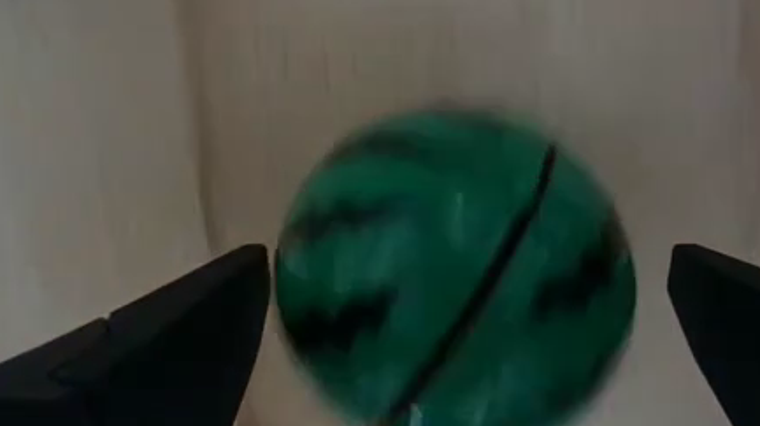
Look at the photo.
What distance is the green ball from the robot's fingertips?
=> 0.7 in
